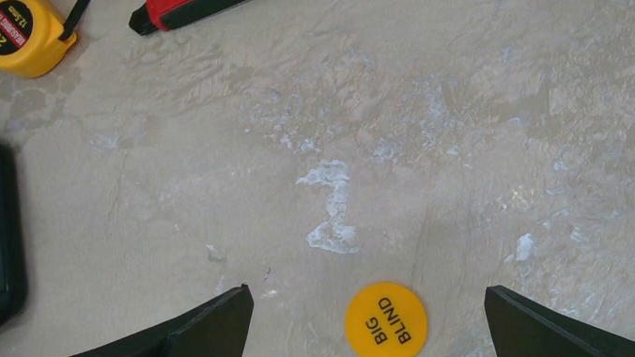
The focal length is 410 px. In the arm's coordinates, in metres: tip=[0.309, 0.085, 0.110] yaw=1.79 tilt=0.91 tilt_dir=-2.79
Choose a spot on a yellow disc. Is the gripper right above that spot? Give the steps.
Yellow disc: at (385, 315)
Going straight down, the gripper lands at: (396, 279)
Gap right in the picture: about -0.008 m
Gap up in the picture: about -0.021 m
Picture right, in the arm's axes = (cos(yaw), sin(yaw)) = (cos(1.79), sin(1.79)) = (-0.217, 0.976)
Picture up, in the arm's axes = (-sin(yaw), cos(yaw)) = (-0.976, -0.217)
Move = gap right * picture right + gap up * picture up = -0.008 * (-0.217, 0.976) + (-0.021) * (-0.976, -0.217) = (0.022, -0.003) m
Target = tip + move = (0.309, 0.085) + (0.022, -0.003) = (0.331, 0.082) m
Distance to move = sqrt(0.022^2 + (-0.003)^2) = 0.022 m
Lined up (within 0.02 m)? 0.022 >= 0.02, so no
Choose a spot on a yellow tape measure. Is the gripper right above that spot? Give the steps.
Yellow tape measure: at (23, 37)
Going straight down, the gripper lands at: (396, 279)
Gap right in the picture: about -0.247 m
Gap up in the picture: about 0.161 m
Picture right, in the arm's axes = (cos(yaw), sin(yaw)) = (cos(1.79), sin(1.79)) = (-0.217, 0.976)
Picture up, in the arm's axes = (-sin(yaw), cos(yaw)) = (-0.976, -0.217)
Move = gap right * picture right + gap up * picture up = -0.247 * (-0.217, 0.976) + 0.161 * (-0.976, -0.217) = (-0.104, -0.276) m
Target = tip + move = (0.309, 0.085) + (-0.104, -0.276) = (0.205, -0.191) m
Distance to move = sqrt((-0.104)^2 + (-0.276)^2) = 0.295 m
Lined up (within 0.02 m)? 0.295 >= 0.02, so no
